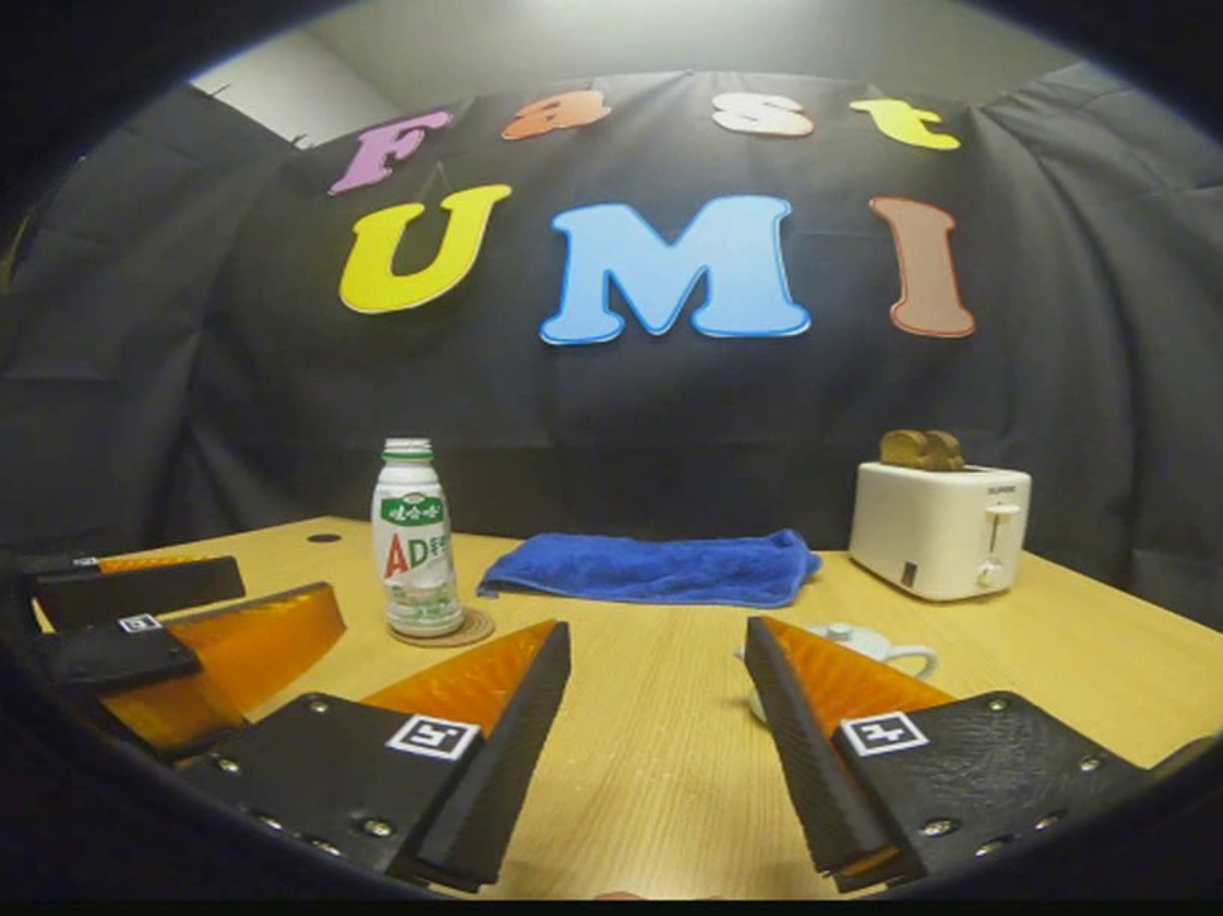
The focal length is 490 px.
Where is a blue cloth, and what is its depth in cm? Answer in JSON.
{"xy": [588, 566], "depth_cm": 50.0}
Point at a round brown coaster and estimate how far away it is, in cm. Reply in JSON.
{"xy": [475, 626], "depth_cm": 38.8}
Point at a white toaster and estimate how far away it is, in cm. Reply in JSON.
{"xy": [935, 518], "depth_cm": 38.9}
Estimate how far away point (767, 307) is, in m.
0.585
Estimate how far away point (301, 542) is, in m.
0.642
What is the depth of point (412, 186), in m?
0.697
